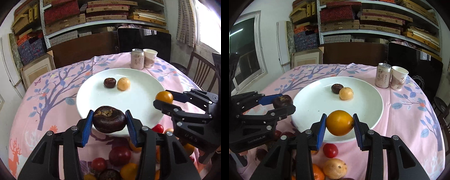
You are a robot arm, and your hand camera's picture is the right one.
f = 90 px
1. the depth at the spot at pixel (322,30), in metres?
0.940 m
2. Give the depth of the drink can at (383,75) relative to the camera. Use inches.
11.3 in
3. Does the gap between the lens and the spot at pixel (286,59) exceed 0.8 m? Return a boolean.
True
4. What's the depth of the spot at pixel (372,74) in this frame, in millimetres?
408 mm
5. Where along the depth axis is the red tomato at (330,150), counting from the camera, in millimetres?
129 mm
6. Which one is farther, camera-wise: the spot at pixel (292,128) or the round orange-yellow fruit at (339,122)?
The spot at pixel (292,128)
